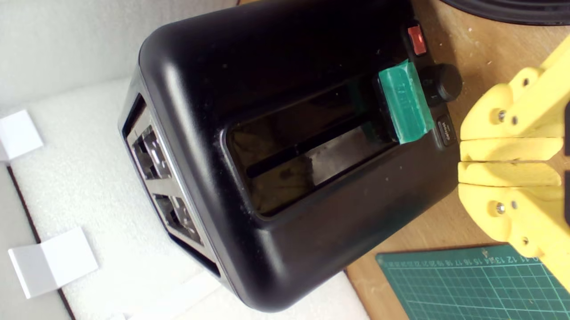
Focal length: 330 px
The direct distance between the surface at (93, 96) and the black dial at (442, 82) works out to 60 cm.
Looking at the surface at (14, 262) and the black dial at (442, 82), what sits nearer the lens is the black dial at (442, 82).
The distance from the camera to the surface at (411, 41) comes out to 17 cm.
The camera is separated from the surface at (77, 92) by 59 cm.
